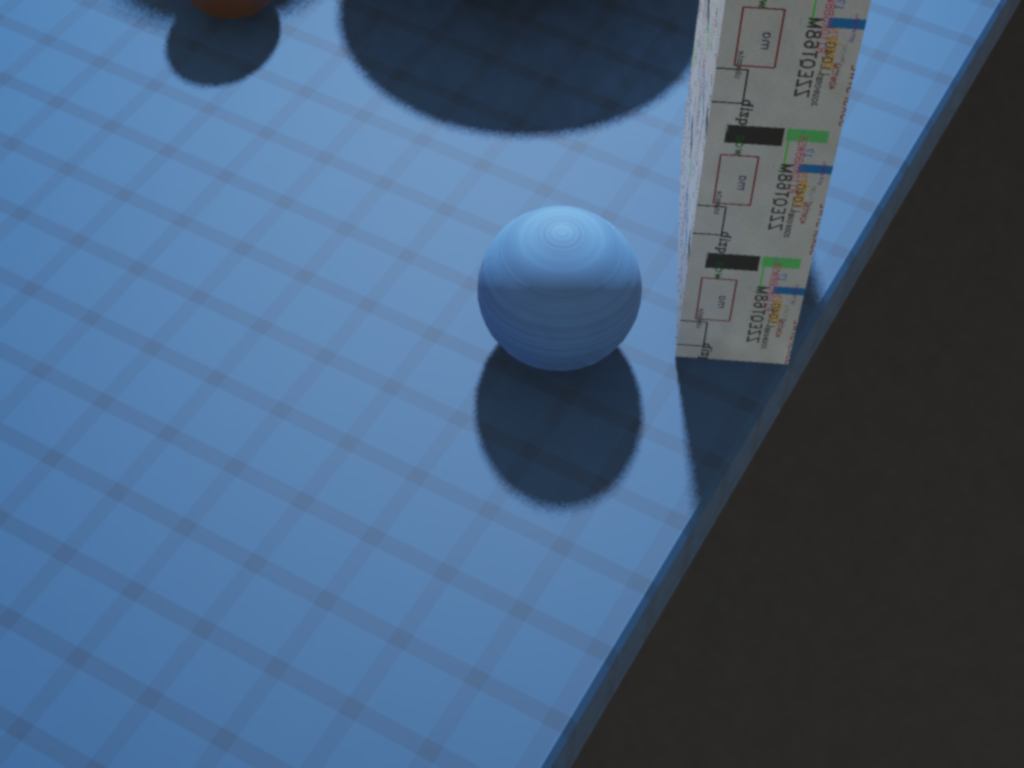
depth of the ball at [559, 288] ... 50.6 cm.
3D dist the ball at [559, 288] to the spot at [804, 155] ... 8.5 cm.
closer: the spot at [844, 183] or the spot at [538, 235] ... The spot at [538, 235].
the spot at [49, 528] camera distance ... 50.6 cm.
camera distance the spot at [957, 562] minus the spot at [804, 57] ... 84.8 cm.
range to the spot at [551, 327] ... 51.0 cm.
the spot at [804, 155] camera depth ... 47.2 cm.
